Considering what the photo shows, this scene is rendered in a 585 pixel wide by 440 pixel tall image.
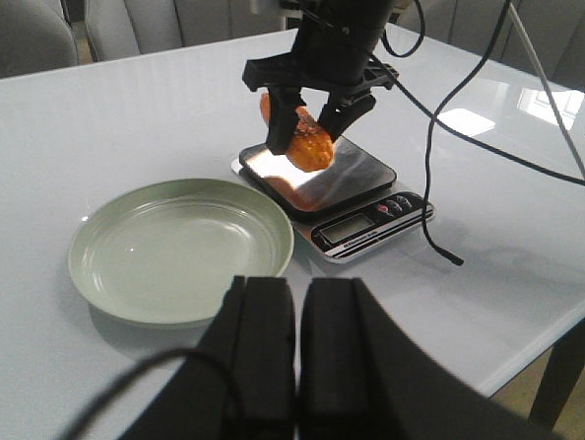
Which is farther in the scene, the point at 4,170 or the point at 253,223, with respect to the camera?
the point at 4,170

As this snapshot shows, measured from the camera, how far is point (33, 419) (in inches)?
13.35

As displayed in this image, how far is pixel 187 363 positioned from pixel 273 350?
0.049 feet

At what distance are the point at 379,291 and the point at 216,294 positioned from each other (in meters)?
0.146

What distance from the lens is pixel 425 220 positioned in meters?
0.493

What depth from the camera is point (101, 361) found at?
0.374 metres

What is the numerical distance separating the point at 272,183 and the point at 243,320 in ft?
1.350

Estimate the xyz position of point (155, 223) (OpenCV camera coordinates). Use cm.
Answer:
(-13.8, 0.3, 49.0)

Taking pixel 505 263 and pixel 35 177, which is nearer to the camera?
pixel 505 263

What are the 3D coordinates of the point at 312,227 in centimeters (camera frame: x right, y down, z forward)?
(2.0, 0.7, 46.9)

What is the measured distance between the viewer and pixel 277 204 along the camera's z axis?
0.483 m

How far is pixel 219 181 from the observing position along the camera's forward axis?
0.515 m

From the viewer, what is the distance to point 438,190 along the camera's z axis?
1.876 feet

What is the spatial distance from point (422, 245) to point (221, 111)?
14.78 inches

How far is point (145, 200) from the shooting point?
1.648ft

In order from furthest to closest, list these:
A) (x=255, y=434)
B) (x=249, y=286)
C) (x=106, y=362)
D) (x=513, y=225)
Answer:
(x=513, y=225) → (x=106, y=362) → (x=249, y=286) → (x=255, y=434)

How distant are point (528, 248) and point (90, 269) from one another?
423 millimetres

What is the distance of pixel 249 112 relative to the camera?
0.717 meters

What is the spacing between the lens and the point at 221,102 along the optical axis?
2.433ft

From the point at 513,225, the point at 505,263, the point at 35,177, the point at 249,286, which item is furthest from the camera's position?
the point at 35,177

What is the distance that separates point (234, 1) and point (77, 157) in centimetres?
74.5

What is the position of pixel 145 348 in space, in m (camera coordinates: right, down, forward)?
(-0.114, 0.099, 0.383)

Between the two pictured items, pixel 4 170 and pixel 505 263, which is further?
pixel 4 170
